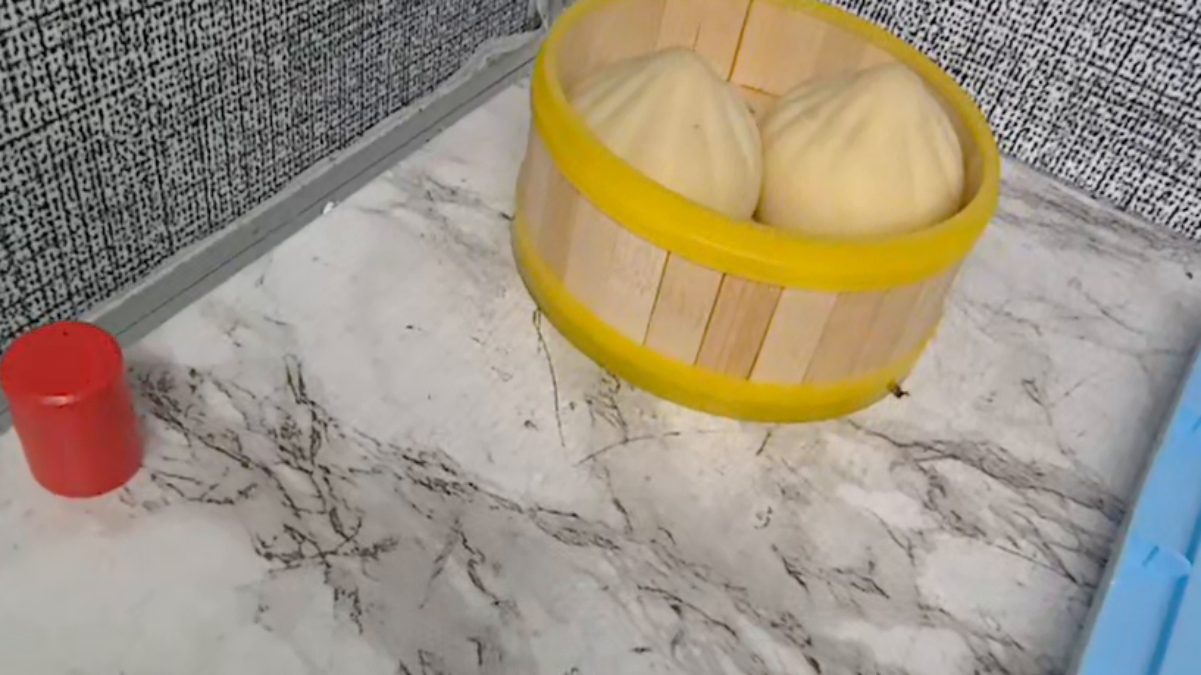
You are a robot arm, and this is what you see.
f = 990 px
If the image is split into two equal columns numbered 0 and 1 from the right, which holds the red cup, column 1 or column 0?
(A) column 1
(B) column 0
A

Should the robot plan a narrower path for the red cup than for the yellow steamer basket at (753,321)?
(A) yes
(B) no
A

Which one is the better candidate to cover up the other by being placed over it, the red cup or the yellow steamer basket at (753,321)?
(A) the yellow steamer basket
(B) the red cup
A

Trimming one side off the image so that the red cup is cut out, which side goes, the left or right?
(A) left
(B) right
A

